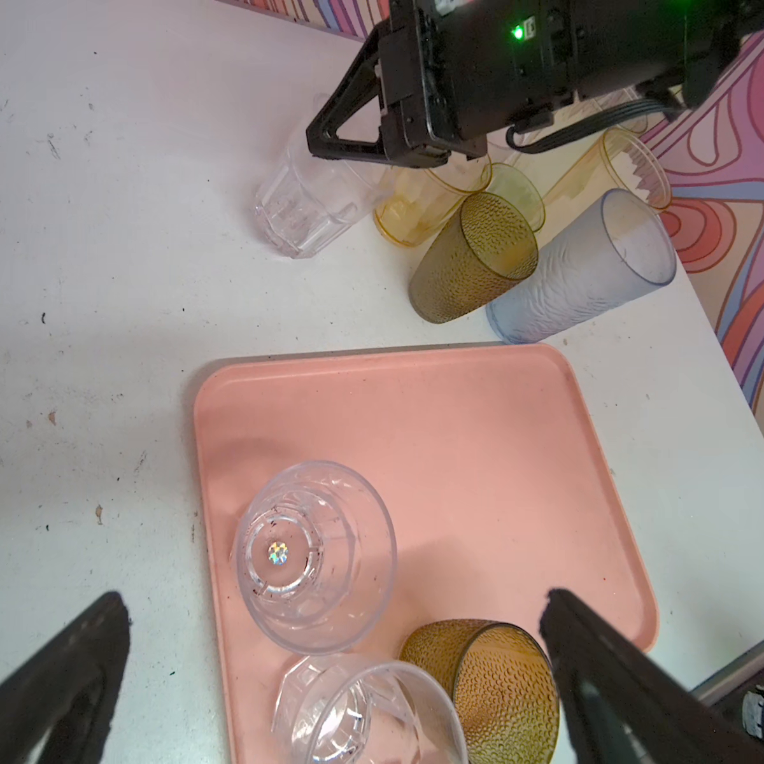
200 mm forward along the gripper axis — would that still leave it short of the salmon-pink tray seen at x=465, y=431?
yep
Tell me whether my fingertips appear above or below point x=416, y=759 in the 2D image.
above
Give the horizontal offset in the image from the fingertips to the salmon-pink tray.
right by 117 mm
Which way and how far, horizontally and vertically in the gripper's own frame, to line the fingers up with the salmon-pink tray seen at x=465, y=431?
right by 117 mm, then down by 124 mm
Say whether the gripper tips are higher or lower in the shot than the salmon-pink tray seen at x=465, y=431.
lower
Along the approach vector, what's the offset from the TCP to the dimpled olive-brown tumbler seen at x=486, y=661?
81 mm
